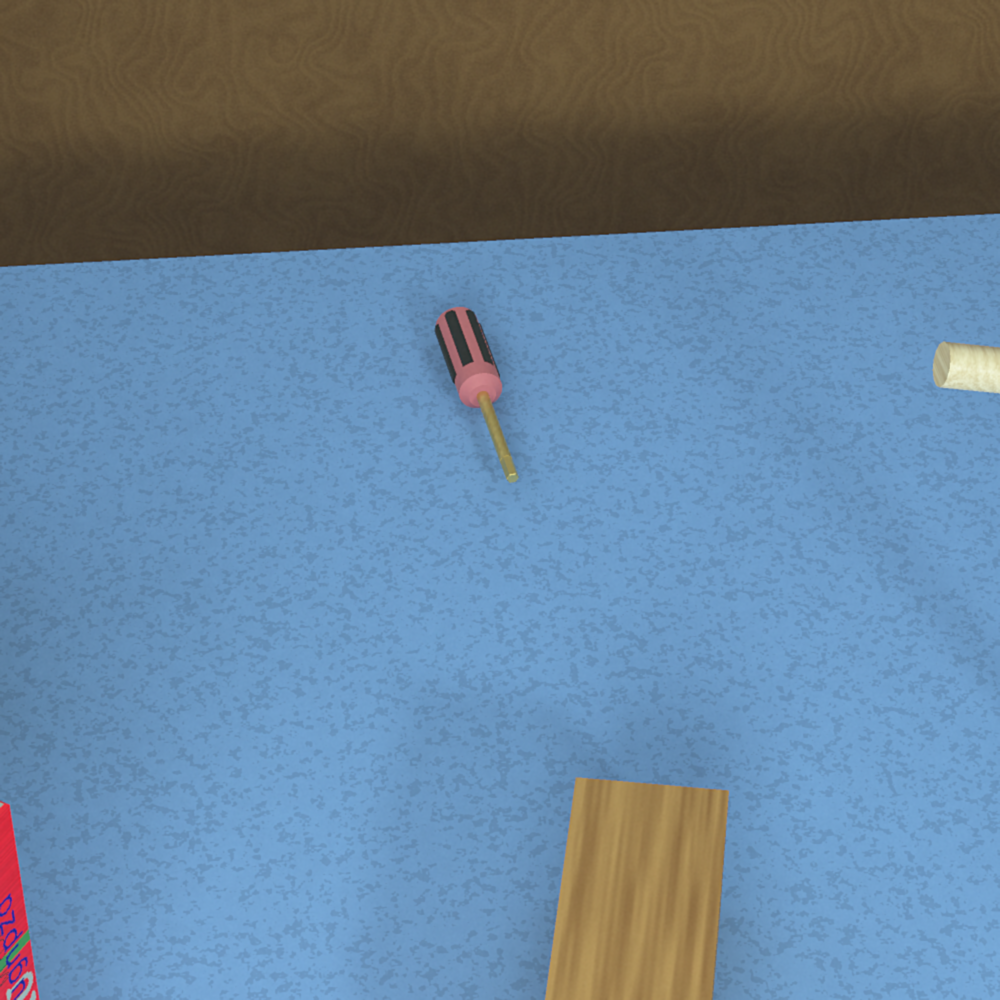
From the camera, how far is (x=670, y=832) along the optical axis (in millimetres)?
851

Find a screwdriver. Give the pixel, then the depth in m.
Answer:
(474,373), 1.066 m

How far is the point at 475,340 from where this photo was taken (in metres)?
1.08

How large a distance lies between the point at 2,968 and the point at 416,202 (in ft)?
2.56

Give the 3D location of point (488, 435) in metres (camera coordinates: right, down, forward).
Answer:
(-0.004, -0.023, 1.065)

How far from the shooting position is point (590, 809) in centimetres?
85.8

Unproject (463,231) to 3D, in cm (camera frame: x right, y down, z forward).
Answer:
(-1.8, -13.0, 145.3)

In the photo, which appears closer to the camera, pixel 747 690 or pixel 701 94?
pixel 747 690

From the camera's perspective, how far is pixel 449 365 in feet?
3.54

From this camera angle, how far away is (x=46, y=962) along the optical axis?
880 mm

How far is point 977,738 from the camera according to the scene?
95.0 centimetres

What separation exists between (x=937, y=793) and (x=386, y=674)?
0.593 feet

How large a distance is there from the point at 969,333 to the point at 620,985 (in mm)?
386

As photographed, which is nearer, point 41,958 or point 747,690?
point 41,958

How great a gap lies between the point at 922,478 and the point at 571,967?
299mm

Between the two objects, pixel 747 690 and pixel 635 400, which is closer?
pixel 747 690

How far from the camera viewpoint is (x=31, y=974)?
0.72 metres

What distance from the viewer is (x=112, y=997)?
870 mm
